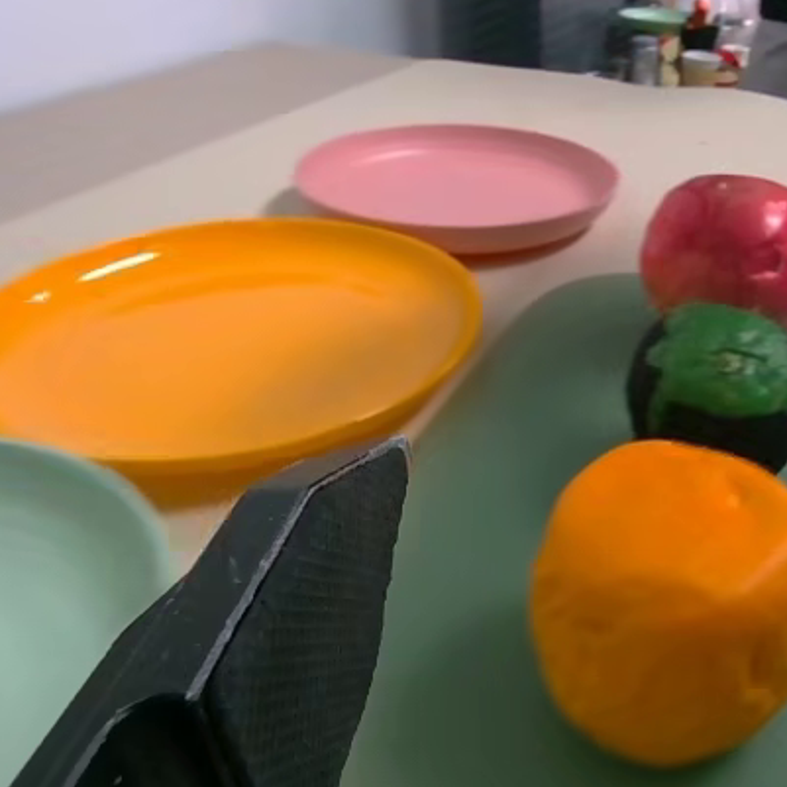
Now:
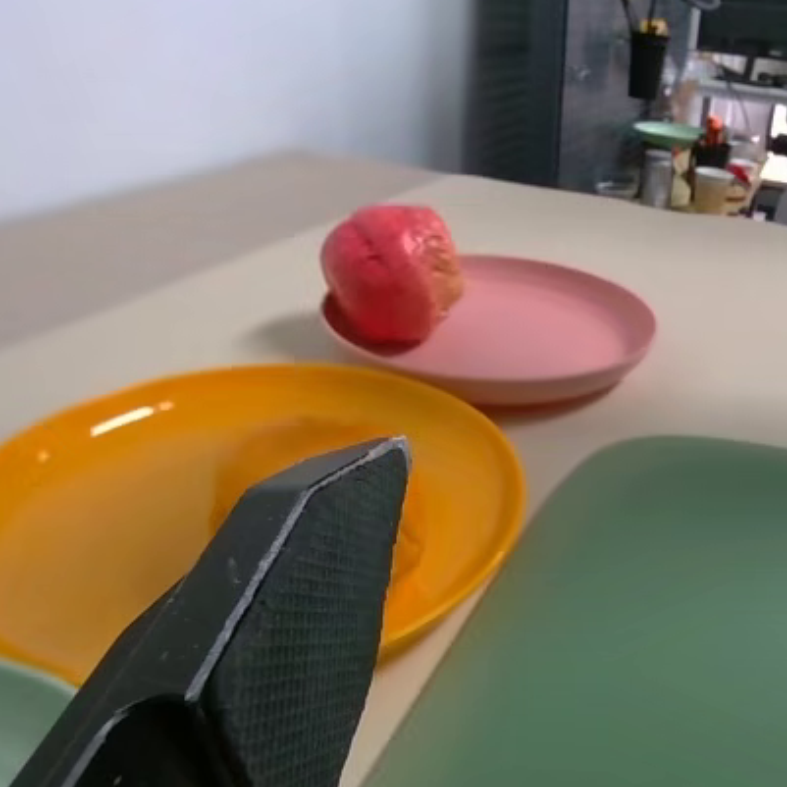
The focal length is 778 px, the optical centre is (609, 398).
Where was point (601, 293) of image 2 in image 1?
[569, 154]
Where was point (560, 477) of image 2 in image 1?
[522, 308]
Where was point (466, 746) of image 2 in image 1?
[426, 506]
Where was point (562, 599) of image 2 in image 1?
[517, 399]
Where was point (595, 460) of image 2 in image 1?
[556, 293]
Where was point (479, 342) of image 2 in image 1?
[450, 201]
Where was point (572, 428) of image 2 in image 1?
[536, 269]
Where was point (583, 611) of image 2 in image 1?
[536, 407]
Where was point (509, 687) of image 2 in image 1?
[466, 464]
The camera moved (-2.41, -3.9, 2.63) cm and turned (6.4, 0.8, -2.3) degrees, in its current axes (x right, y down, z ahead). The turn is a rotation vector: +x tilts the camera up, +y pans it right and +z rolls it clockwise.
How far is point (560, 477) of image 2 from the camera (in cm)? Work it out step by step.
In image 1: (522, 308)
Lens distortion: small
With the camera's turn undone = (522, 308) rotated by (-6.4, -0.8, 2.3) degrees = (514, 392)
Shift in y = 392 - 477 = -85 px
Pixels from centre = 392 - 398 = -6 px
Depth = (focal length · move down - pixels from centre · move ahead) / shift = (778 · (-3.9) - (-6) · 2.63) / (-85) = (-3034.2 - (-15.78)) / (-85) = -3018.42 / (-85) = 35.5 cm
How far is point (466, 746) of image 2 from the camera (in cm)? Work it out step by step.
In image 1: (426, 506)
Lens distortion: small
With the camera's turn undone = (426, 506) rotated by (-6.4, -0.8, 2.3) degrees = (404, 589)
Shift in y = 589 - 746 = -157 px
Pixels from centre = 589 - 398 = 191 px
Depth = (focal length · move down - pixels from centre · move ahead) / shift = (778 · (-3.9) - 191 · 2.63) / (-157) = (-3034.2 - 502.33) / (-157) = -3536.53 / (-157) = 22.5 cm
